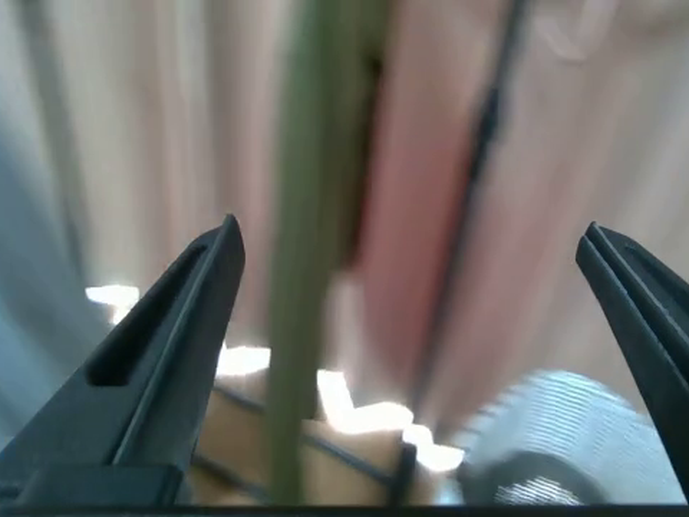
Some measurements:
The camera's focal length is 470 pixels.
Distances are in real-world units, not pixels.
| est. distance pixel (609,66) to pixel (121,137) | 794 mm. |
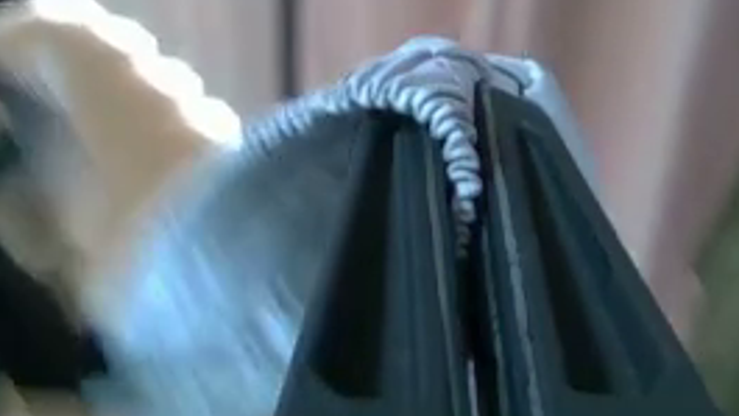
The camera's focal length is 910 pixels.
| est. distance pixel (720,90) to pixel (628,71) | 80 mm. |
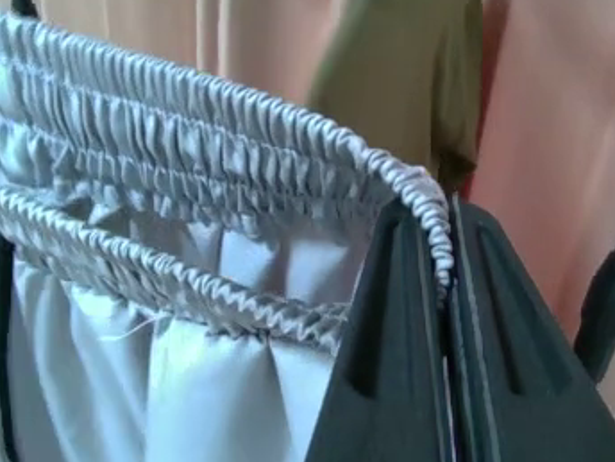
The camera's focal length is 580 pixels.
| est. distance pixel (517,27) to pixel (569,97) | 78 mm. |
